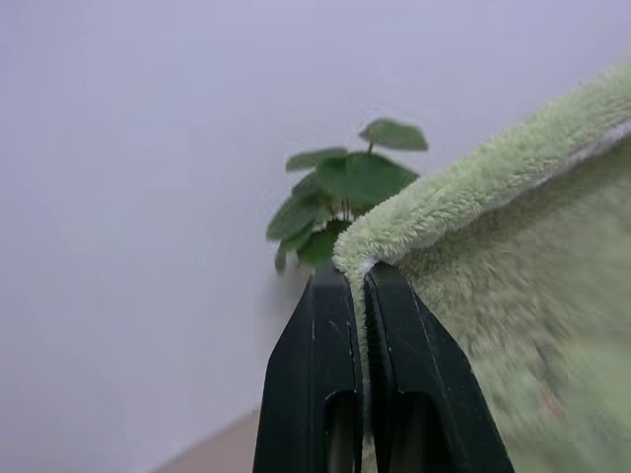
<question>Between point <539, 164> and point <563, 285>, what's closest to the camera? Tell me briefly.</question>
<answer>Point <539, 164> is nearer.</answer>
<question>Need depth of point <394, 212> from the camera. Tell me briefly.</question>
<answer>It's about 8.9 centimetres away.</answer>
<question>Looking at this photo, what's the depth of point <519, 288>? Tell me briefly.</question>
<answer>Somewhere near 10.6 centimetres.</answer>
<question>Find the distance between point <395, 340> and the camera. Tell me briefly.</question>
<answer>The camera is 6.7 centimetres from point <395, 340>.</answer>
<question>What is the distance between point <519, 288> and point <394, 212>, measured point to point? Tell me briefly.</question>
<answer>4.5 centimetres</answer>
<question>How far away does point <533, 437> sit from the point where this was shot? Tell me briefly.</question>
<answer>The camera is 9.6 centimetres from point <533, 437>.</answer>
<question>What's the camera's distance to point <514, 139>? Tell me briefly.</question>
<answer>Roughly 8.8 centimetres from the viewpoint.</answer>
